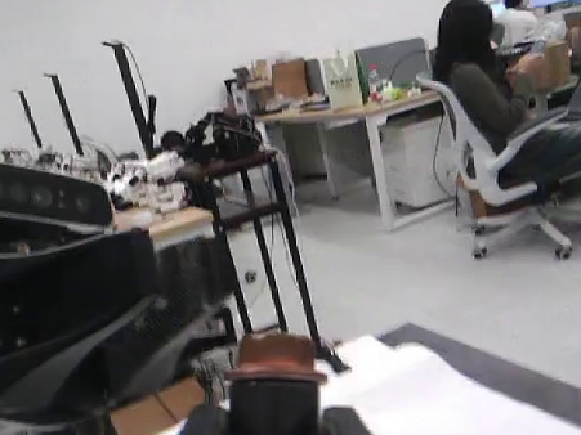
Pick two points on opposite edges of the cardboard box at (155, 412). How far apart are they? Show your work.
Actual size ≈ 30.4 cm
Edges: (116, 430), (202, 392)
Size in pixels = sqrt((202 - 116)^2 + (430 - 392)^2) = 94 px
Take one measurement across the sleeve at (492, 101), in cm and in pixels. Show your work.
Actual size ≈ 36.2 cm
Edges: (457, 94), (527, 108)
Size in pixels = sqrt((527 - 457)^2 + (108 - 94)^2) = 71 px
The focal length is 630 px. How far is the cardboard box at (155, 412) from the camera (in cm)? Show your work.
Distance from the camera = focal length * actual size / size in pixels = 630 * 30.4 / 94 = 203.7 cm
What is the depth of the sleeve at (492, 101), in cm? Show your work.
Distance from the camera = focal length * actual size / size in pixels = 630 * 36.2 / 71 = 321.2 cm
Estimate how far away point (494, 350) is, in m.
2.326
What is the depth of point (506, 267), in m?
3.038
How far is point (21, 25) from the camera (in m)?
3.947
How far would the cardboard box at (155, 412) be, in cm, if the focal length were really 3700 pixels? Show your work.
Distance from the camera = focal length * actual size / size in pixels = 3700 * 30.4 / 94 = 1196.6 cm
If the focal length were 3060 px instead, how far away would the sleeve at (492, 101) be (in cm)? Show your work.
Distance from the camera = focal length * actual size / size in pixels = 3060 * 36.2 / 71 = 1560.2 cm
